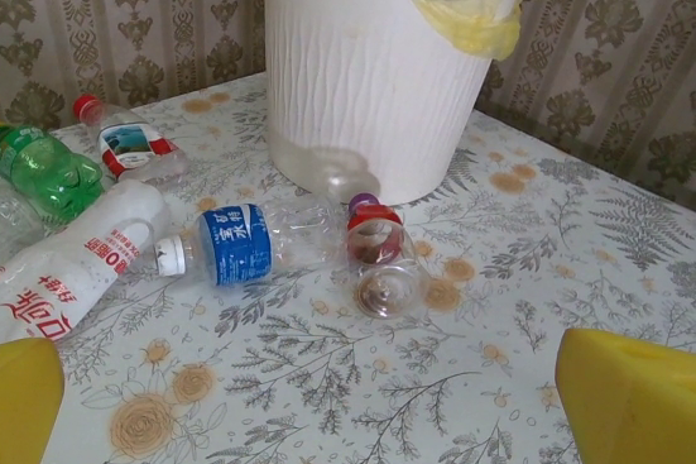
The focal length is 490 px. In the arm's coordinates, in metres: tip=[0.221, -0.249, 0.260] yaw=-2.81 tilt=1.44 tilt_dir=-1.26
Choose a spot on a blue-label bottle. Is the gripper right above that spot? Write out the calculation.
Blue-label bottle: at (235, 244)
Spot straight below the gripper: below the image
Offset right in the image: about -0.036 m
Offset up in the image: about 0.236 m
Image right, in the arm's axes = (cos(yaw), sin(yaw)) = (cos(-2.81), sin(-2.81)) = (-0.946, -0.326)
Image up, in the arm's axes = (-sin(yaw), cos(yaw)) = (0.326, -0.946)
Move = offset right * image right + offset up * image up = -0.036 * (-0.946, -0.326) + 0.236 * (0.326, -0.946) = (0.111, -0.212) m
Goal = tip + move = (0.221, -0.249) + (0.111, -0.212) = (0.332, -0.461) m
Length of the move = sqrt(0.111^2 + (-0.212)^2) = 0.239 m
Lined up (within 0.02 m)? 0.239 >= 0.02, so no
